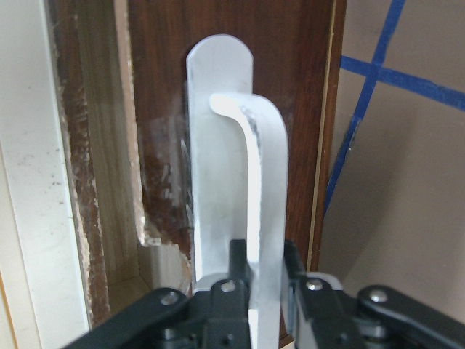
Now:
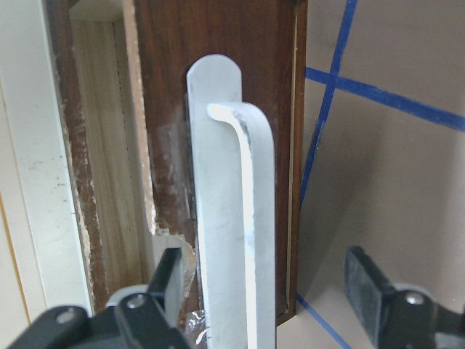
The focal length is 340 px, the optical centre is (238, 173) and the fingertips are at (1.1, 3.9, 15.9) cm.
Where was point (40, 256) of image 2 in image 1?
[29, 267]
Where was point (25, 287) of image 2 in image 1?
[10, 303]
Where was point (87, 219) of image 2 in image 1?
[87, 226]
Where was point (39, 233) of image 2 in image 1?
[29, 241]
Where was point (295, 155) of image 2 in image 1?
[323, 155]
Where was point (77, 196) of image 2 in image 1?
[76, 198]
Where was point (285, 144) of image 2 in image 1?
[313, 142]
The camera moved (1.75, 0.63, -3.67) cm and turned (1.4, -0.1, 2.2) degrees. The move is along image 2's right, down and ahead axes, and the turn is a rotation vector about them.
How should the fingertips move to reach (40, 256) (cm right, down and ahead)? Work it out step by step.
Match in image 1: (29, 267)
Lens distortion: small
Corrected for the turn = (29, 267) rotated by (-1.4, 0.1, -2.2) degrees = (32, 284)
Disparity in y = 284 - 256 = 28 px
Pixels from centre = 284 - 173 = 111 px
Depth = (focal length * move down - pixels from centre * move ahead) / disparity = (340 * 0.63 - 111 * (-3.67)) / 28 = (214.2 - (-407.37)) / 28 = 621.57 / 28 = 22.2 cm
Right of the camera = (x - centre x) * depth / focal length = (40 - 238) * 22.2 / 340 = -12.9 cm
Down from the camera = (y - centre y) * depth / focal length = (256 - 173) * 22.2 / 340 = 5.4 cm
From the fingertips = (right, down, depth) - fingertips = (-12.9, 5.4, 22.2) - (1.1, 3.9, 15.9) = (-14.0, 1.5, 6.3) cm
Between the fingers? no
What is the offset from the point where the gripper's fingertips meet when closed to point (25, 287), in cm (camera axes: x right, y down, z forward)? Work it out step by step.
Match in image 1: (10, 303)
Lens distortion: small
Corrected for the turn = (10, 303) rotated by (-1.4, 0.1, -2.2) degrees = (14, 321)
Disparity in y = 321 - 287 = 34 px
Pixels from centre = 321 - 173 = 148 px
Depth = (focal length * move down - pixels from centre * move ahead) / disparity = (340 * 0.63 - 148 * (-3.67)) / 34 = (214.2 - (-543.16)) / 34 = 757.36 / 34 = 22.3 cm
Right of the camera = (x - centre x) * depth / focal length = (25 - 238) * 22.3 / 340 = -14.0 cm
Down from the camera = (y - centre y) * depth / focal length = (287 - 173) * 22.3 / 340 = 7.5 cm
From the fingertips = (right, down, depth) - fingertips = (-14.0, 7.5, 22.3) - (1.1, 3.9, 15.9) = (-15.1, 3.6, 6.4) cm
Between the fingers? no
